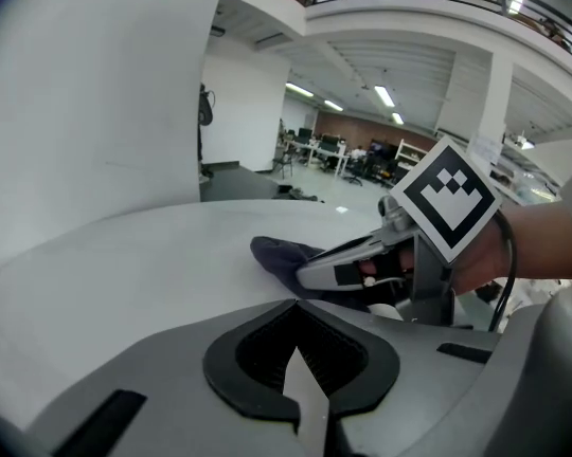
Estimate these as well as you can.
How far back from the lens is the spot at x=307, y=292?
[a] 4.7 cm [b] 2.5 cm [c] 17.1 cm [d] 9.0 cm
[c]
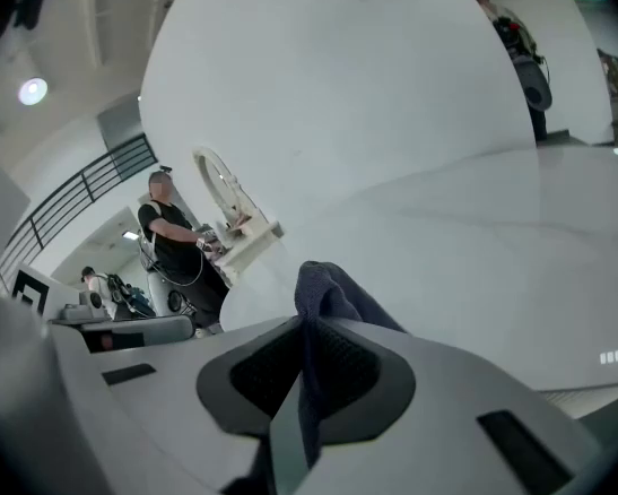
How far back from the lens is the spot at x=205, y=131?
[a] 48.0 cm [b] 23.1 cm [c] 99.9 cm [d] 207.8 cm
[c]
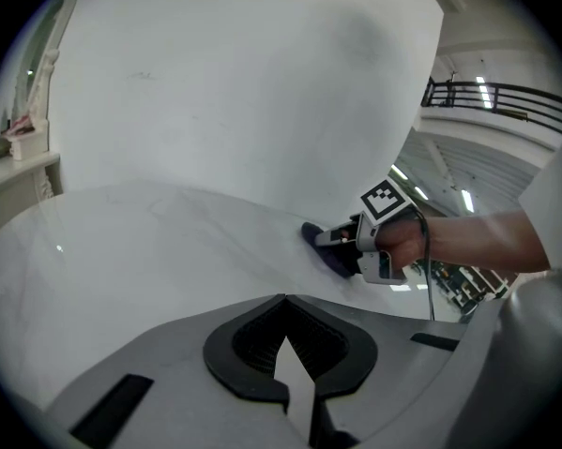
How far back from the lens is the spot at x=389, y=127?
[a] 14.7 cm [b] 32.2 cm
[b]
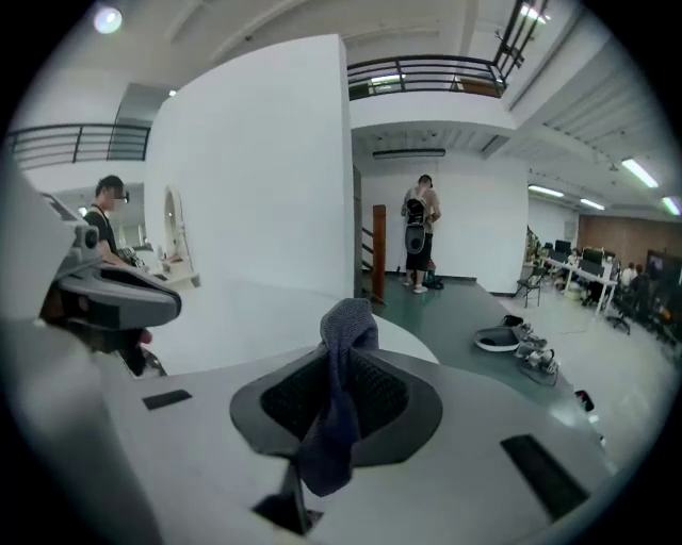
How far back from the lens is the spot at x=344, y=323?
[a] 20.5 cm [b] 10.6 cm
[b]
